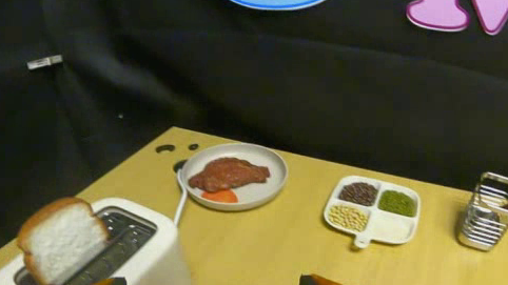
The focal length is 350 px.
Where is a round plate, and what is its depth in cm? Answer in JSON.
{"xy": [272, 162], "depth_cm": 69.6}
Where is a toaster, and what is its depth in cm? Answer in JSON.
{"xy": [156, 271], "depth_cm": 29.4}
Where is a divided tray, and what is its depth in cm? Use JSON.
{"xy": [376, 230], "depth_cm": 48.2}
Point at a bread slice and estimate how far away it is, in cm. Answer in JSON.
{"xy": [60, 240], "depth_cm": 26.9}
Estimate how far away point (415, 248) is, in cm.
44.8
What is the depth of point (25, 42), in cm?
79.7
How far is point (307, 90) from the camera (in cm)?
69.4
